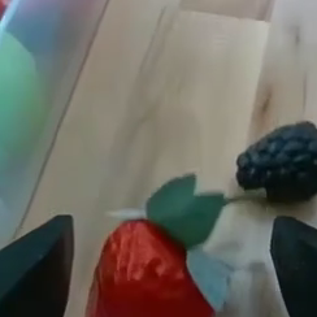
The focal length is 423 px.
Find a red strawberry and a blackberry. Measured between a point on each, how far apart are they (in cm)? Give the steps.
Red strawberry: at (143, 283), depth ≈ 9.2 cm
Blackberry: at (285, 161), depth ≈ 11.5 cm
Difference in the image plane ≈ 4.7 cm
Depth difference = 11.5 - 9.2 = 2.3 cm
Distance = √(difference in the image plane² + depth difference²) = √(4.7² + 2.3²) = 5.2 cm
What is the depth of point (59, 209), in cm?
13.0
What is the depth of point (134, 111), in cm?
14.7
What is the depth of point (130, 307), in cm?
9.3
